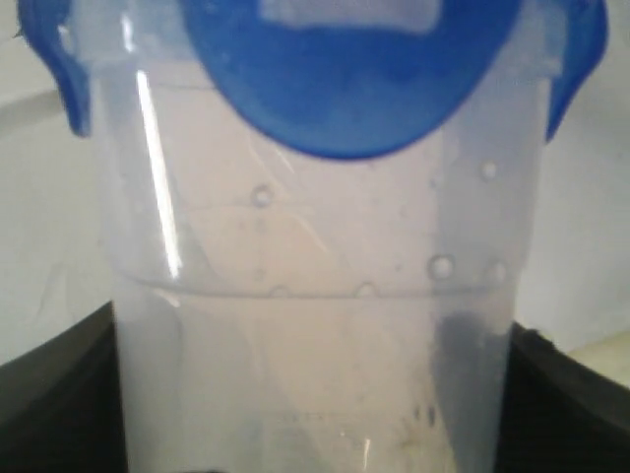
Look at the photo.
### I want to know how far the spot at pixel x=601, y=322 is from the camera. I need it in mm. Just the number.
170

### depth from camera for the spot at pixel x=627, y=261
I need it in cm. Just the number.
15.2

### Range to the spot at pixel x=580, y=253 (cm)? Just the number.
16.4

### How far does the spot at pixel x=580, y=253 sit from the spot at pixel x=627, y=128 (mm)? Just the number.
47

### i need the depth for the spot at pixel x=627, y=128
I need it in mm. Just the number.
136

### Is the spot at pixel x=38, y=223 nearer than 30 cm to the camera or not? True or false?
False.

